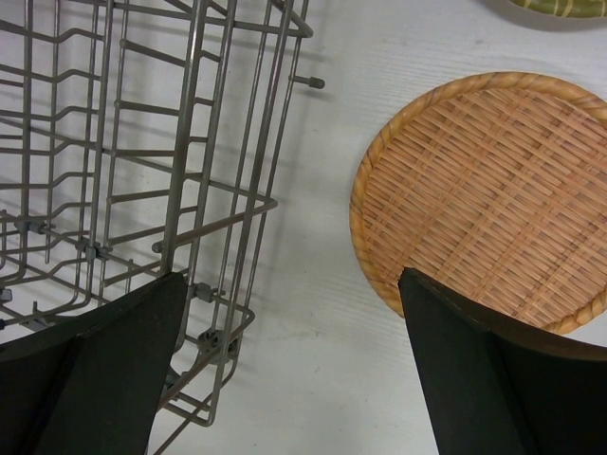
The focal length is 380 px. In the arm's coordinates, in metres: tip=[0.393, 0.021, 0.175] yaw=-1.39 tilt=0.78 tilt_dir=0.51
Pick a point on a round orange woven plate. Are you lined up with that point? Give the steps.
Round orange woven plate: pixel (479, 191)
Going straight down, the gripper lands at: (351, 232)
Error right in the picture ~ 0.085 m
Error up in the picture ~ 0.029 m
Picture right, in the arm's axes = (cos(yaw), sin(yaw)) = (cos(-1.39), sin(-1.39)) = (0.180, -0.984)
Picture up, in the arm's axes = (-sin(yaw), cos(yaw)) = (0.984, 0.180)
Move = error right * picture right + error up * picture up = 0.085 * (0.180, -0.984) + 0.029 * (0.984, 0.180) = (0.044, -0.078) m
Target = tip + move = (0.393, 0.021) + (0.044, -0.078) = (0.437, -0.057) m
Length of the move = sqrt(0.044**2 + (-0.078)**2) = 0.090 m
Lined up (within 0.02 m)? 0.090 >= 0.02, so no
